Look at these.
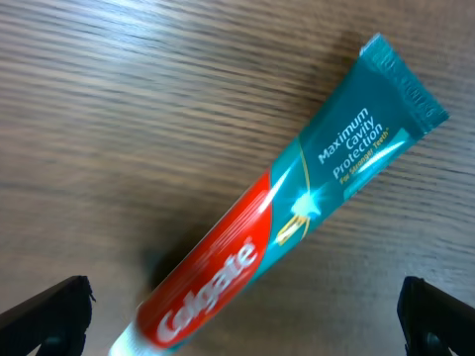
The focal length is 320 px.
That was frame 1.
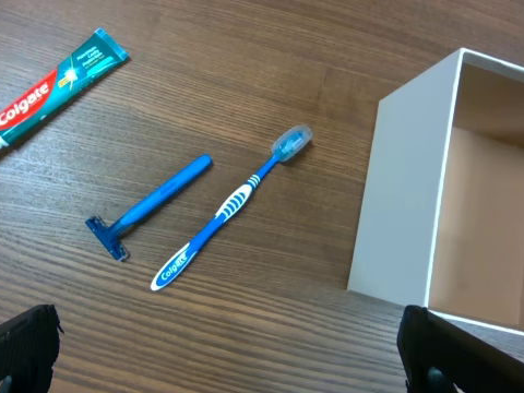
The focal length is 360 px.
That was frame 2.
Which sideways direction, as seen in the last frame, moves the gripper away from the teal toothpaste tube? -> right
